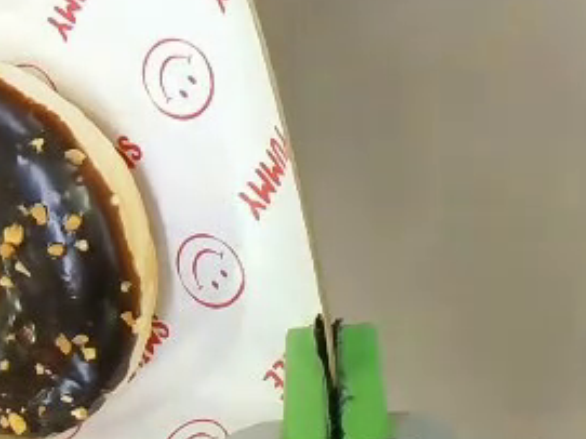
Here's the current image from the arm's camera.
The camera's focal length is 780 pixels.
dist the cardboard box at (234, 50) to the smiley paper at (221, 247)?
approximately 4.3 centimetres
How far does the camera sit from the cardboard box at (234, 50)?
approximately 15.5 centimetres
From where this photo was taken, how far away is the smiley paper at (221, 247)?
approximately 17.0 centimetres
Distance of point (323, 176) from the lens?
approximately 44.9 centimetres
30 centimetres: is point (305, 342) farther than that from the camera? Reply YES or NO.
NO
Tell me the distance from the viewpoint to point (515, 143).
approximately 43.1 centimetres
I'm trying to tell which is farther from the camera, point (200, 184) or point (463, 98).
point (463, 98)
